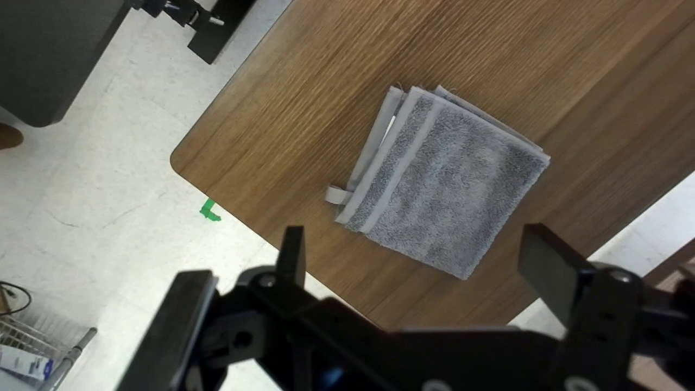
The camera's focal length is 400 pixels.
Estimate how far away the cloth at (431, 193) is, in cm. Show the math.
Real size ≈ 18.3 cm
Endpoints: (395, 250), (484, 112)
Size in the image = √((484 - 395)² + (250 - 112)²) = 164 px
Distance = focal length × real size / size in the image = 400 × 18.3 / 164 = 44.6 cm
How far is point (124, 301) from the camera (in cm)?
127.2
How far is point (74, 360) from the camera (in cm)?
125.8
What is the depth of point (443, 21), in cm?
39.0
